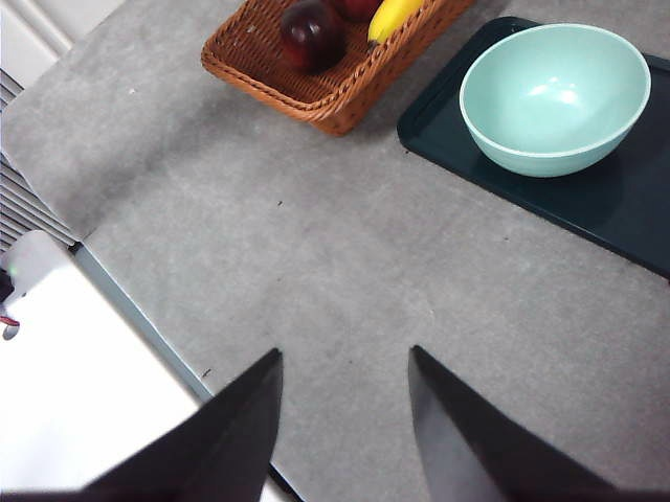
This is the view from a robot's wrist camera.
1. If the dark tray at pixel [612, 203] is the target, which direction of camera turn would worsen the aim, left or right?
Left
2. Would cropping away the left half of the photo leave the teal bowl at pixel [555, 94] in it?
Yes
